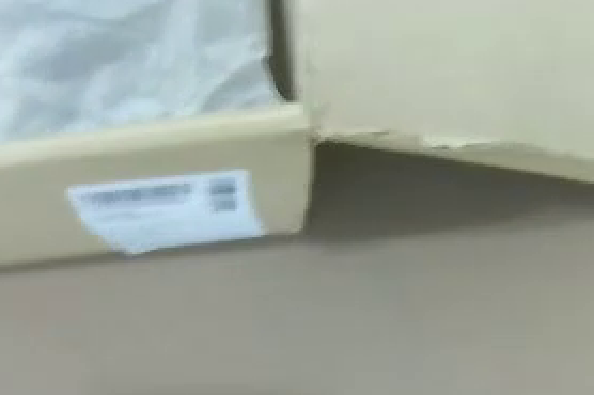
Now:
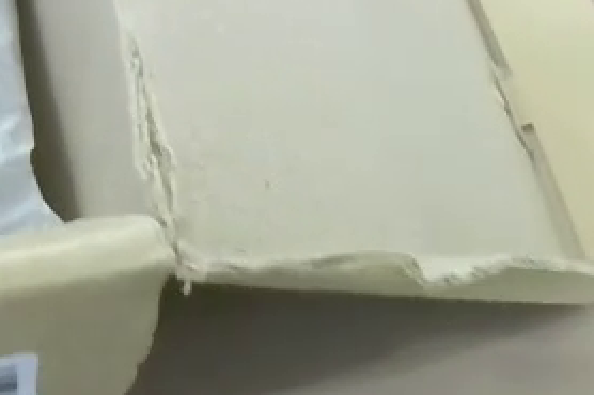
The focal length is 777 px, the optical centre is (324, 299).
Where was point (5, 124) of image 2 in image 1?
[248, 39]
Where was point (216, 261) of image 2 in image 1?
[334, 130]
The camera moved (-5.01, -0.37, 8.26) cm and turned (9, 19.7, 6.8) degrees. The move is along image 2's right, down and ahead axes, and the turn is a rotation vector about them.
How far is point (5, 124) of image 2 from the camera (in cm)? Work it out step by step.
Same point in image 1: (248, 39)
Lens distortion: too large to triangulate
Estimated depth: about 14.7 cm
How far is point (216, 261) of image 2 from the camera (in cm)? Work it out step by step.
Same point in image 1: (334, 130)
Lens distortion: small
Corrected for the turn = (334, 130) rotated by (-9, -19.7, -6.8) degrees = (46, 266)
Shift in x = 46 - 216 = -170 px
Pixels from centre = 46 - 324 = -278 px
Depth = (focal length * move right - pixels from centre * move ahead) / shift = (777 * (-5.01) - (-278) * 8.26) / (-170) = (-3892.77 - (-2296.28)) / (-170) = -1596.49 / (-170) = 9.4 cm
